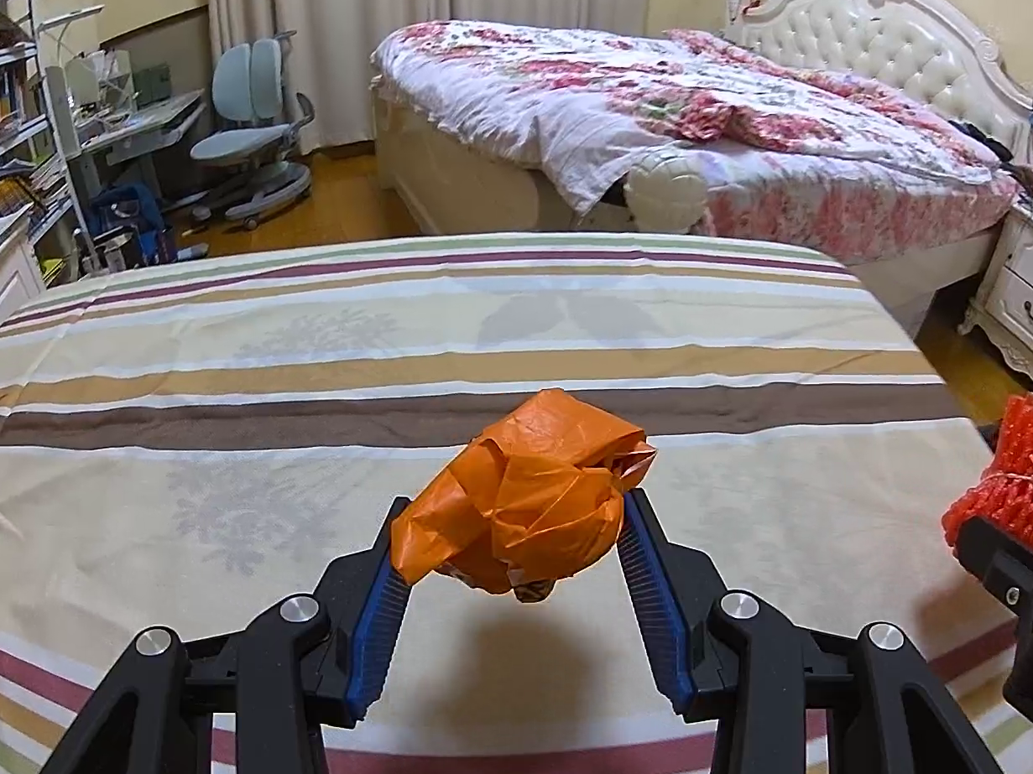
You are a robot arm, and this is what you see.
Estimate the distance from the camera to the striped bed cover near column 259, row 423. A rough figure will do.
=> roughly 22 cm
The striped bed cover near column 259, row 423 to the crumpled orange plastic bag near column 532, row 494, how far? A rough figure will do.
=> roughly 17 cm
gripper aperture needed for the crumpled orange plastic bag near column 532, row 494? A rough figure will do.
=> roughly 3 cm
